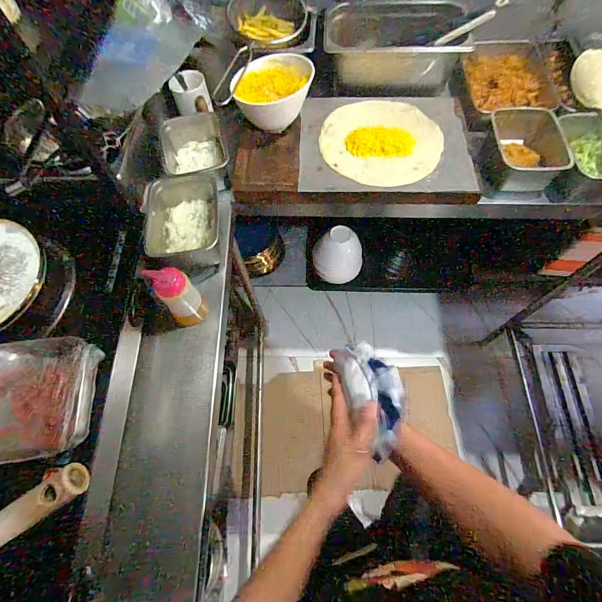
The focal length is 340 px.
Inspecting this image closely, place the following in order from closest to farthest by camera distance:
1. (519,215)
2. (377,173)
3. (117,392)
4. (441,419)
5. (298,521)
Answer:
(298,521) → (117,392) → (377,173) → (519,215) → (441,419)

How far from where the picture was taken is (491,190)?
79.5cm

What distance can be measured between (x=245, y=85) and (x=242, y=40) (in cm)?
12.3

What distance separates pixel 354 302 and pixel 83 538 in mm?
1219

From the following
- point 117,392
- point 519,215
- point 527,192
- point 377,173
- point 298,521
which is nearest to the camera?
point 298,521

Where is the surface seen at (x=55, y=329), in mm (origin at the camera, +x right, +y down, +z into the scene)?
(-394, 45, 555)

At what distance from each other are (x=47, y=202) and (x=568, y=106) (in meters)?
1.09

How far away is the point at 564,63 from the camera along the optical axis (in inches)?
33.50

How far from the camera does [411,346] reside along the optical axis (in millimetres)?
1474

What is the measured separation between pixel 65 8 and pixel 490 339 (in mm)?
1471

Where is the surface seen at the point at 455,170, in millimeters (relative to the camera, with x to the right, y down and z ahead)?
(323, -274, 698)

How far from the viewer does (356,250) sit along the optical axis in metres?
1.19

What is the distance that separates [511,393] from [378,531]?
1.11 m

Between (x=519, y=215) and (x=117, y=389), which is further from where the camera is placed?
(x=519, y=215)

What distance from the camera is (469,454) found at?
1380 millimetres

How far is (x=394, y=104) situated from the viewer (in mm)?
787

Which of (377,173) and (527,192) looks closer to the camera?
(377,173)

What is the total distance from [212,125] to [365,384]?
691 millimetres

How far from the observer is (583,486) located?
103.5 cm

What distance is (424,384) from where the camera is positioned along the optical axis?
1419 mm

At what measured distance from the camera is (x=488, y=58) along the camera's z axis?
860mm

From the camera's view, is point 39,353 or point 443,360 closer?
point 39,353

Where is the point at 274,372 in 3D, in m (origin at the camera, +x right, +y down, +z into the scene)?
(-0.119, 0.322, 1.544)
